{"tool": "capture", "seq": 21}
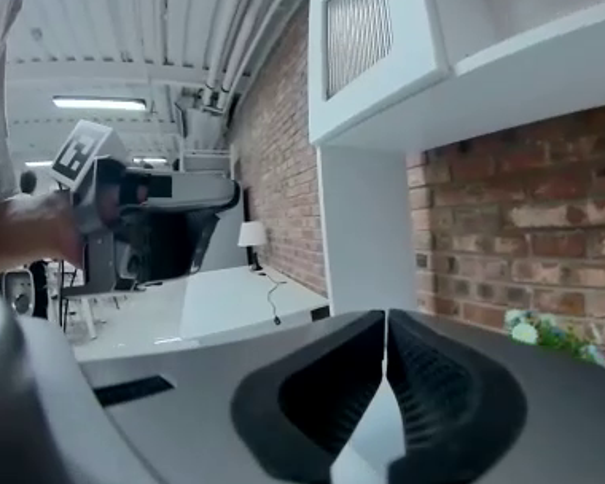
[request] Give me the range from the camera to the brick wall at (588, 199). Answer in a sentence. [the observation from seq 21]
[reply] The brick wall at (588, 199) is at a depth of 218 mm.
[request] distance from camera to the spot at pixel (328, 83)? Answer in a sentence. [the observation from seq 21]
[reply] The depth of the spot at pixel (328, 83) is 372 mm.
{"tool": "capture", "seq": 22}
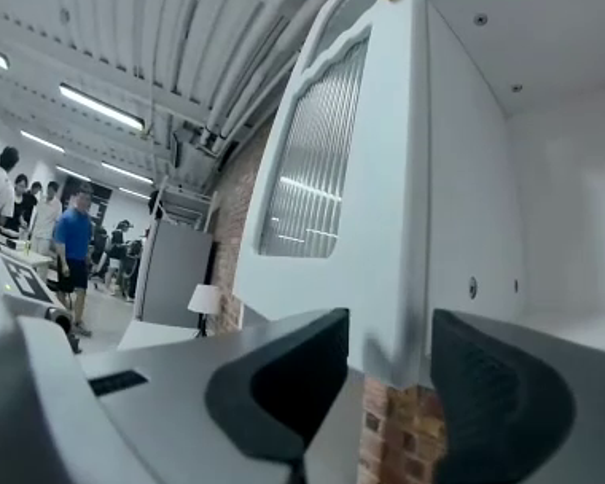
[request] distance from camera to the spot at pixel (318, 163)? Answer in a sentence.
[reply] The image puts the spot at pixel (318, 163) at a depth of 231 mm.
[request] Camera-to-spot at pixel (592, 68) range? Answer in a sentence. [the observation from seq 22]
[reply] The image puts the spot at pixel (592, 68) at a depth of 100 mm.
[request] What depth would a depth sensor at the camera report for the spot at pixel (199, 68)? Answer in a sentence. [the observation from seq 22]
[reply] The distance from the camera to the spot at pixel (199, 68) is 2002 mm.
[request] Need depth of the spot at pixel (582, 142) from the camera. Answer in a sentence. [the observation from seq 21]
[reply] Looking through the camera, the spot at pixel (582, 142) is about 203 mm away.
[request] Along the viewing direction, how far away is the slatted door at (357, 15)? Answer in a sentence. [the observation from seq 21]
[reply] The depth at the slatted door at (357, 15) is 277 mm.
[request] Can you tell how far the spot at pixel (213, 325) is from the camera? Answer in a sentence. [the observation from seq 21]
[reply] The camera's distance to the spot at pixel (213, 325) comes out to 981 mm.
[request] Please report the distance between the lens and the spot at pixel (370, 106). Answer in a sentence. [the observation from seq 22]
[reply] The image puts the spot at pixel (370, 106) at a depth of 155 mm.
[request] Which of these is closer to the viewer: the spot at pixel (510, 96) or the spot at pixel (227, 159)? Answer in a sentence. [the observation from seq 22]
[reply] Between the spot at pixel (227, 159) and the spot at pixel (510, 96), the nearer to the camera turns out to be the spot at pixel (510, 96).
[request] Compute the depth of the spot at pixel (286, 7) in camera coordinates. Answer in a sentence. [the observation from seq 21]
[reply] The distance from the camera to the spot at pixel (286, 7) is 1238 mm.
